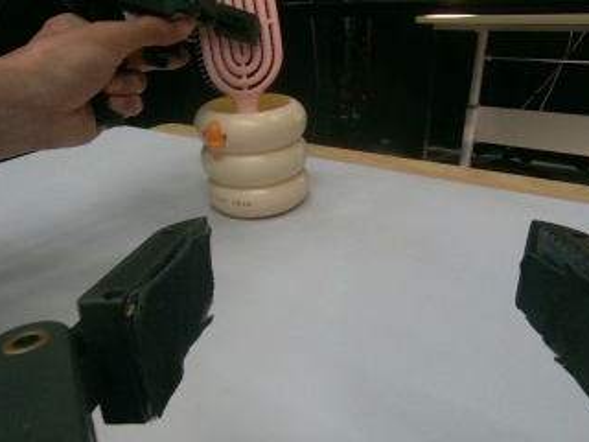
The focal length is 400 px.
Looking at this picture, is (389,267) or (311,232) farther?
(311,232)

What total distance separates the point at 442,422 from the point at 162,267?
0.173 meters

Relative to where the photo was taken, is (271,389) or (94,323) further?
(271,389)

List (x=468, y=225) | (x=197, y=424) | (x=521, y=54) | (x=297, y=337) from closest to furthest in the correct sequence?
(x=197, y=424), (x=297, y=337), (x=468, y=225), (x=521, y=54)

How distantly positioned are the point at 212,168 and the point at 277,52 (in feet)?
0.376

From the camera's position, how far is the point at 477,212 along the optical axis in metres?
0.366

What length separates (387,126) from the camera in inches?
82.44

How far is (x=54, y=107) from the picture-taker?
265mm

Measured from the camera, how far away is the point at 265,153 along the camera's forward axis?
352mm

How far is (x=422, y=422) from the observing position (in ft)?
0.627

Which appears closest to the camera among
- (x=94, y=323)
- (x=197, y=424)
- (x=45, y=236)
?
(x=94, y=323)

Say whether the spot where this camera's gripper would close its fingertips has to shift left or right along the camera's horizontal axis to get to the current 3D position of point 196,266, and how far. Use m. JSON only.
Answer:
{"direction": "left", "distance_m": 0.039}

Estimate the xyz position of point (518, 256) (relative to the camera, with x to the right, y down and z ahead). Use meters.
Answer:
(0.175, 0.028, 0.299)

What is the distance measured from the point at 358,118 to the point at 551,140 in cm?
91.4

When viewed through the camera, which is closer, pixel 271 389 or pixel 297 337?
pixel 271 389

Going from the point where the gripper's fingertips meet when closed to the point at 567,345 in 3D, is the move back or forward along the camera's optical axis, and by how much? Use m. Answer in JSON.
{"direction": "back", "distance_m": 0.031}

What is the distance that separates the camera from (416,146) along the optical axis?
1.788 m

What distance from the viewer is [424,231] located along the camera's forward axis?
344mm

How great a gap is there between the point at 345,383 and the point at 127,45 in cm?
25.6

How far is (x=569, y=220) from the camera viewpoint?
0.342m

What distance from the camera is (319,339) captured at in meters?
0.244

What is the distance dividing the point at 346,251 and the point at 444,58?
1.693 meters

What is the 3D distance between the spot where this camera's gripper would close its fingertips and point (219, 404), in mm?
146

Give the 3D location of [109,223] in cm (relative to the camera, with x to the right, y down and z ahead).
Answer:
(-17.5, 0.3, 39.5)

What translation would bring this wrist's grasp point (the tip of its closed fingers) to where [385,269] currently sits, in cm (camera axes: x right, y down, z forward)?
(5.2, 3.1, 18.8)

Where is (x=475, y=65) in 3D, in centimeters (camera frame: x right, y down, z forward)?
(69.8, -59.9, 148.2)

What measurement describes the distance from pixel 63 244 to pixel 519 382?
36.9 cm
